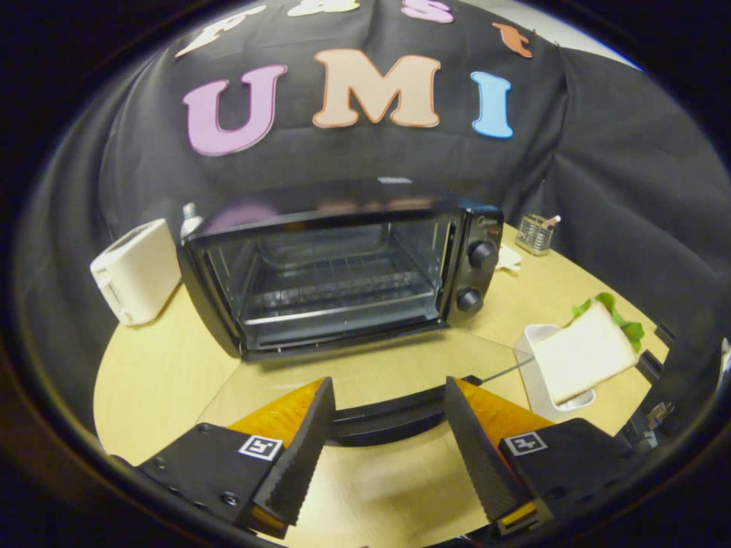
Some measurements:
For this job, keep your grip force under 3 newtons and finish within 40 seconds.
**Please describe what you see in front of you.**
A black toaster oven sits on a light wooden table in front of dark fabric with colourful letters, with a white appliance to its left and bread with green leaves to its right.

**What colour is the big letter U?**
Pinkish purple

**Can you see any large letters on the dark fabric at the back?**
Yes, there are large letters on the dark fabric.

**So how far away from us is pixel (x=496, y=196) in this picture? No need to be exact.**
727 mm

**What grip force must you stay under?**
3 newtons

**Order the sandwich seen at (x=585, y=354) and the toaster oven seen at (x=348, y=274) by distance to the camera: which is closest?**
The sandwich

